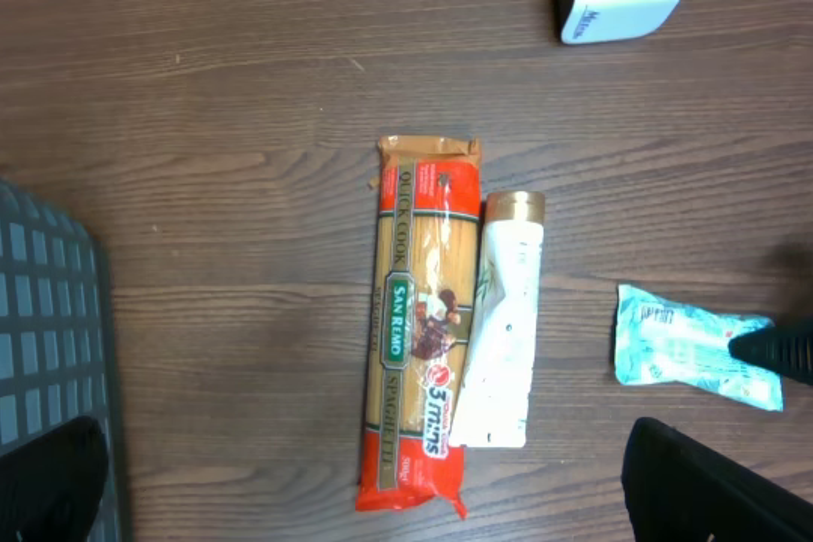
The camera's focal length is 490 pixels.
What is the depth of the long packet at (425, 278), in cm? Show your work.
True size ~ 30.9 cm
Edges: (411, 506), (435, 138)
Apparent size = sqrt((435 - 411)**2 + (506 - 138)**2) = 369 px
Distance from the camera = focal length * true size / apparent size = 490 * 30.9 / 369 = 41.0 cm
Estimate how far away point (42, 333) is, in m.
0.322
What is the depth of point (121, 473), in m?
0.430
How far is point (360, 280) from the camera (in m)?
0.442
